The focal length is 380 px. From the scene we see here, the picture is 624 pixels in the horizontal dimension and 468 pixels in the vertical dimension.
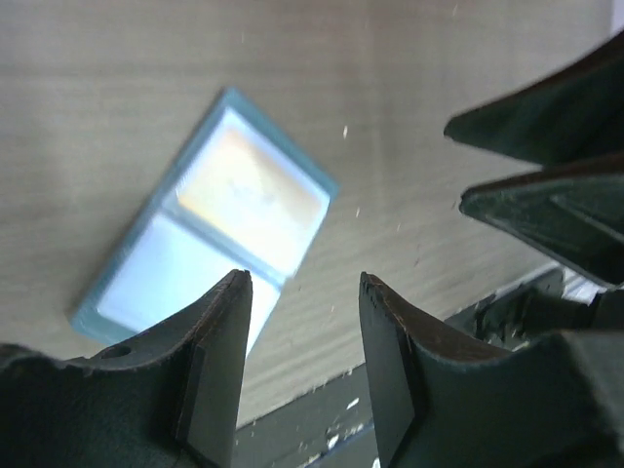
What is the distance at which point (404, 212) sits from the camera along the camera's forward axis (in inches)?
13.05

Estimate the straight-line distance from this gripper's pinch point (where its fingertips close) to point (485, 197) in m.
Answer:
0.09

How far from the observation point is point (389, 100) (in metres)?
0.31

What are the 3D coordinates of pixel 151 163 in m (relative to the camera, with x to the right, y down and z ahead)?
(-0.088, -0.040, 0.208)

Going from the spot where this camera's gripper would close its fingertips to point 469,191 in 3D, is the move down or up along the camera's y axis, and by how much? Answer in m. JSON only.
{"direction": "up", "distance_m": 0.038}

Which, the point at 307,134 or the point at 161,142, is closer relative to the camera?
the point at 161,142

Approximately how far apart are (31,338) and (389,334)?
183mm

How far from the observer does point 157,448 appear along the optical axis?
0.209ft

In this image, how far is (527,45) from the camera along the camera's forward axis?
41.8 cm

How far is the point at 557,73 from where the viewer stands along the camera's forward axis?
0.649 ft

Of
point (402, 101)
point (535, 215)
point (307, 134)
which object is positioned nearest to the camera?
point (535, 215)

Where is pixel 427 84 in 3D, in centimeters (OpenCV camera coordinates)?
(9.9, -13.1, 32.9)

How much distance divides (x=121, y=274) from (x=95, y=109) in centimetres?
8.4

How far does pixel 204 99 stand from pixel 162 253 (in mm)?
91

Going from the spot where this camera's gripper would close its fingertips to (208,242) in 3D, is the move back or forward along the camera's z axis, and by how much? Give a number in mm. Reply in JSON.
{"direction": "forward", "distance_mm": 72}

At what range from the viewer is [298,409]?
28.8cm

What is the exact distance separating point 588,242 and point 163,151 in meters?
0.22

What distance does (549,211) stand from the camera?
16.5cm

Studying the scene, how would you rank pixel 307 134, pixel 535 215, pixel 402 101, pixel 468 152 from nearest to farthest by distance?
pixel 535 215 < pixel 307 134 < pixel 402 101 < pixel 468 152

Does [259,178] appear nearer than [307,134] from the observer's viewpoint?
Yes

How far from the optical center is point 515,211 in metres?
0.17

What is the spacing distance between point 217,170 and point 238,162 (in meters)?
0.01

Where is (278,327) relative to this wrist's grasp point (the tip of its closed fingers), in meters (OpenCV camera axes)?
(-0.021, 0.046, 0.120)

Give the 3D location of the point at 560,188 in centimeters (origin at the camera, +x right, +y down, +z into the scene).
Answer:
(10.2, -2.0, 15.6)

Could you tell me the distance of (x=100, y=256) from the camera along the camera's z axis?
0.20 metres

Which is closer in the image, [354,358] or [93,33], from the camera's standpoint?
[93,33]

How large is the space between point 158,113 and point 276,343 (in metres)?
0.17
